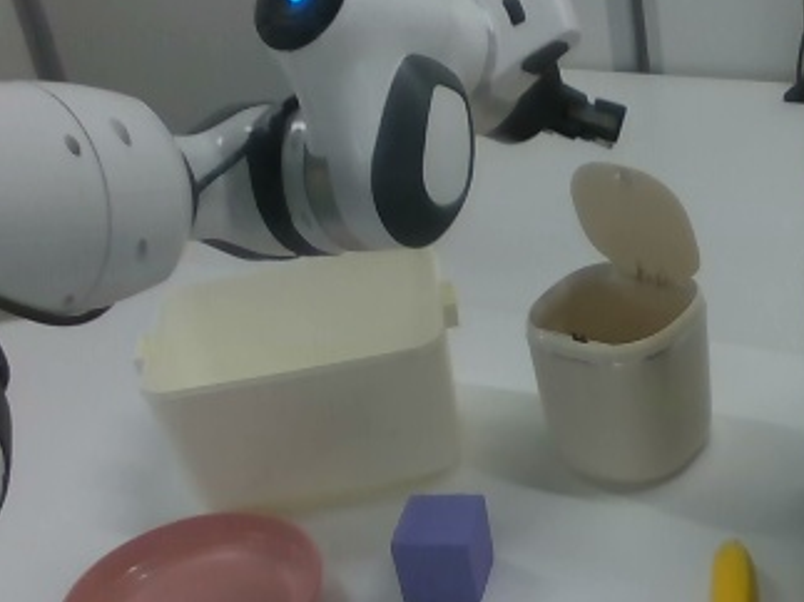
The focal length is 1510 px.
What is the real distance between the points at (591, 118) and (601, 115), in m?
0.007
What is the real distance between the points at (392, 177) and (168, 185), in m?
0.188
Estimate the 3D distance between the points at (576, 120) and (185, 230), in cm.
40.0
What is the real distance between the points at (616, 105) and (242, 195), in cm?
28.5
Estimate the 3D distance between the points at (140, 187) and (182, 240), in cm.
4.2
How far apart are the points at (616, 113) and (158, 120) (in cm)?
41.9
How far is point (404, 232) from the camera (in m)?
0.896
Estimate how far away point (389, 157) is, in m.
0.873
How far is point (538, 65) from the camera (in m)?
0.977
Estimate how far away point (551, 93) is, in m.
1.033
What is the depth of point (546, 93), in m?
1.028
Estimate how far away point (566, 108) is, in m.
1.052
